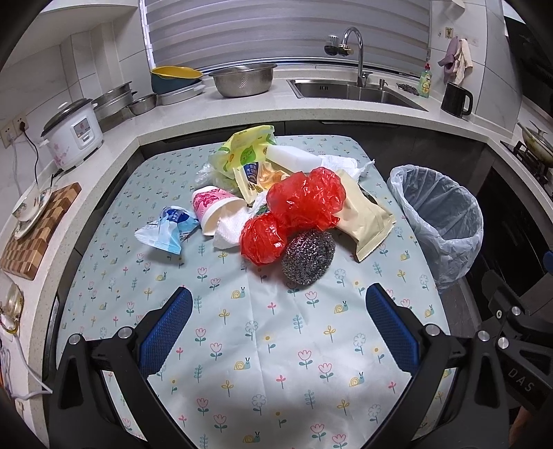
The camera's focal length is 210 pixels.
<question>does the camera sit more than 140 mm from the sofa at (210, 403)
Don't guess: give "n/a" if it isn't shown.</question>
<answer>n/a</answer>
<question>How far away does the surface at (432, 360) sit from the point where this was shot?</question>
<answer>approx. 47 mm</answer>
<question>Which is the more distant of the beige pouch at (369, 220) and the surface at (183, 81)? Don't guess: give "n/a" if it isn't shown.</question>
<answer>the surface at (183, 81)</answer>
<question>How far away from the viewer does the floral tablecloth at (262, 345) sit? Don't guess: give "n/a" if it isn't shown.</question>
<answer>approx. 222 mm</answer>
